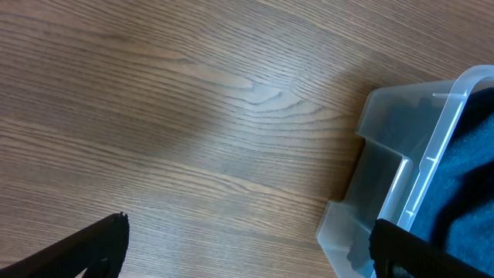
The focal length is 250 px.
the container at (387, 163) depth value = 28.9 centimetres.
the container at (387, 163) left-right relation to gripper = Right.
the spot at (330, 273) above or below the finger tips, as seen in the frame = Below.
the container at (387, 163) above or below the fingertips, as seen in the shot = Above.
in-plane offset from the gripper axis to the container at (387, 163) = Right 16.1 centimetres / down 7.9 centimetres.
